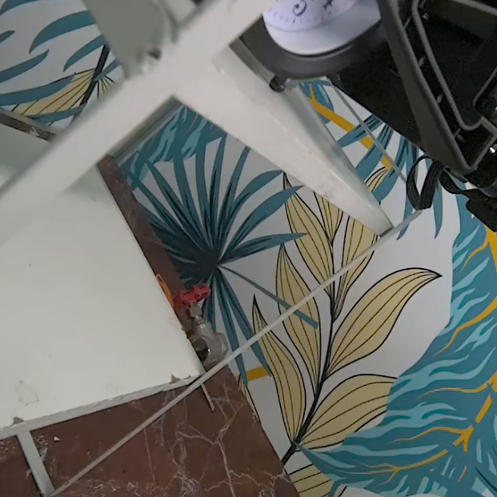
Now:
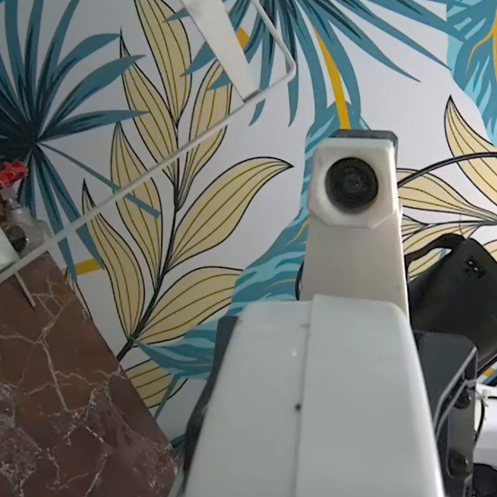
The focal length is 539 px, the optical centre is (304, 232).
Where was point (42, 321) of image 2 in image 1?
[219, 423]
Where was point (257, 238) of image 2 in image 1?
[408, 346]
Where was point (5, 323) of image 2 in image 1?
[190, 425]
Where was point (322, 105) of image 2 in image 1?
[466, 217]
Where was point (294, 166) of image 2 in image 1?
[443, 275]
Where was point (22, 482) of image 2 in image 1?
out of view
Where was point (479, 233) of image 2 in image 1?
out of view
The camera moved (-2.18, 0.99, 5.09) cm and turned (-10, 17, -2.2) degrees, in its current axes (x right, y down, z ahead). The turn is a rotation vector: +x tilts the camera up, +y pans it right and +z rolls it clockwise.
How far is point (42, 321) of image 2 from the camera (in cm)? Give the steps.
Match in image 1: (219, 423)
Lens distortion: small, but non-square pixels can throw off triangulation
Estimated depth ≈ 61.9 cm
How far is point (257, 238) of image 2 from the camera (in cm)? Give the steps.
Match in image 1: (408, 346)
Lens distortion: small, but non-square pixels can throw off triangulation
Estimated depth ≈ 77.1 cm
